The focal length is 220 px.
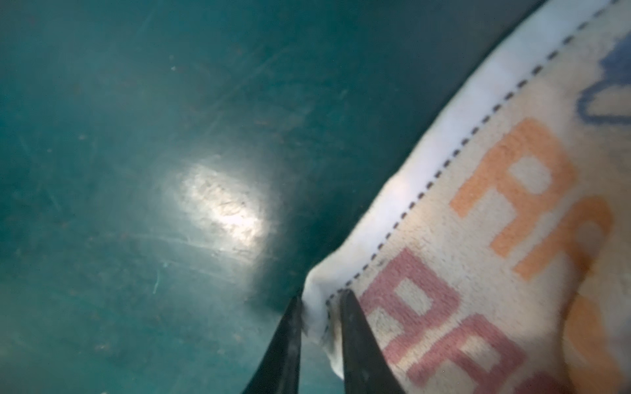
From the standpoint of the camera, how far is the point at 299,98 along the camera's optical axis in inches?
3.23

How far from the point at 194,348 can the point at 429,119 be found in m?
0.138

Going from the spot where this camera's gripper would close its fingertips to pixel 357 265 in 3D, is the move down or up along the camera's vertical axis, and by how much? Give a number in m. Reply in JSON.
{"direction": "up", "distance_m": 0.019}

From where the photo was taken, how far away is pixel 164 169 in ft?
0.284

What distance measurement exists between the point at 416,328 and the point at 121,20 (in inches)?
6.37

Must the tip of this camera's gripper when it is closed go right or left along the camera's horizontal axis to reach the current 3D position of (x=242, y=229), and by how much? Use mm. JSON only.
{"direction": "left", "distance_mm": 30}

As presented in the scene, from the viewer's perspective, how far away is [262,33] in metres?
0.078

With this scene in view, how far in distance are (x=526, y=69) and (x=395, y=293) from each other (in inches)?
3.71

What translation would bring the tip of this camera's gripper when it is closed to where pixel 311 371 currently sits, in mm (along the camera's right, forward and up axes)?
(-1, 10, -32)

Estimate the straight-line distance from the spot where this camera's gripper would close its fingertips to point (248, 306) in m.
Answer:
0.029

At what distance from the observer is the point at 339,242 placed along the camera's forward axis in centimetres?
9.3

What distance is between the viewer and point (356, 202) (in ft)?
0.293

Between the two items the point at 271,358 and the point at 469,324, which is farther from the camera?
the point at 469,324

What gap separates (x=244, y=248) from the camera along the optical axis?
3.66 inches

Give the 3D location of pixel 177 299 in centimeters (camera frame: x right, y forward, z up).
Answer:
(-6.1, 9.7, -4.7)

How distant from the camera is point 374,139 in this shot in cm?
8.5

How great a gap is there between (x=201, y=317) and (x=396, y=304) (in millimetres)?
87

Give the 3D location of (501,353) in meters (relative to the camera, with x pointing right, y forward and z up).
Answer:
(0.085, 0.102, -0.073)

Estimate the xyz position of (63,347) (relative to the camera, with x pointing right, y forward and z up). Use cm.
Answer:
(-11.6, 10.2, -7.0)

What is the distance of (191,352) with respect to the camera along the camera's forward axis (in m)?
0.102

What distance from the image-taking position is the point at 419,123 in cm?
8.4

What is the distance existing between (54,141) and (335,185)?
10.9 centimetres

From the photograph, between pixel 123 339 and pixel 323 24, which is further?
pixel 123 339

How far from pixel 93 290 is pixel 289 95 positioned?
0.115 m
